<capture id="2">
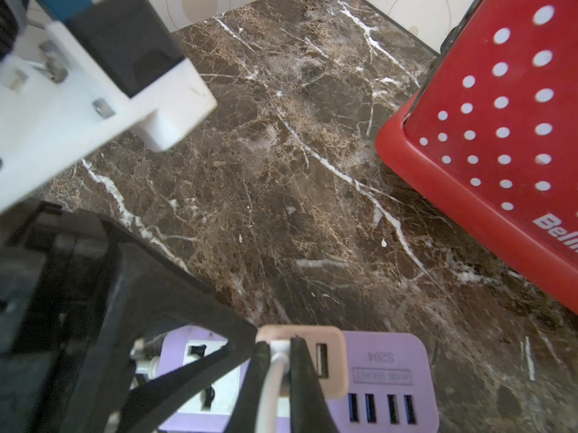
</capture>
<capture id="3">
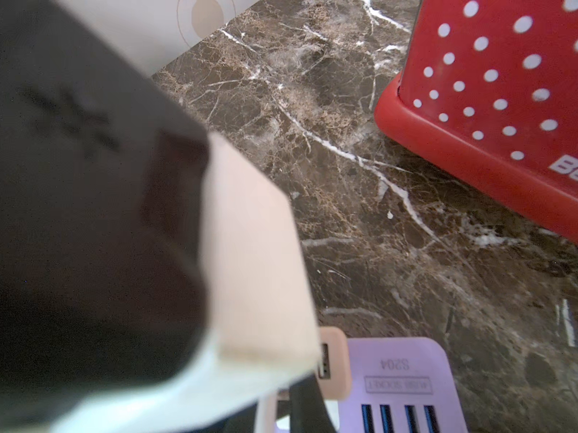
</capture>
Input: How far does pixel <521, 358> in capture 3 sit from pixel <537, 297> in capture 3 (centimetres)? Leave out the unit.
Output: 3.9
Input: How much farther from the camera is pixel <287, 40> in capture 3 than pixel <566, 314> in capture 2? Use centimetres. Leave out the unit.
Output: 12.6
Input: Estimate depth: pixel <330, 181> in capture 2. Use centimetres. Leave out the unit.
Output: 23.2
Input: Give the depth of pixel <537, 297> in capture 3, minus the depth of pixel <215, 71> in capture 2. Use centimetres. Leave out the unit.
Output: -12.1
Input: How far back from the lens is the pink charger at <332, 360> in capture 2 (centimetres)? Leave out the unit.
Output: 10.4
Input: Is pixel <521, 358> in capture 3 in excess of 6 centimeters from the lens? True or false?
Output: true
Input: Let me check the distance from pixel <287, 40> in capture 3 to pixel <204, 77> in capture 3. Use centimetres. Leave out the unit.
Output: 12.0
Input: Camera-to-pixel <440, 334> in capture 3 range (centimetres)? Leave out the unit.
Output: 16.8
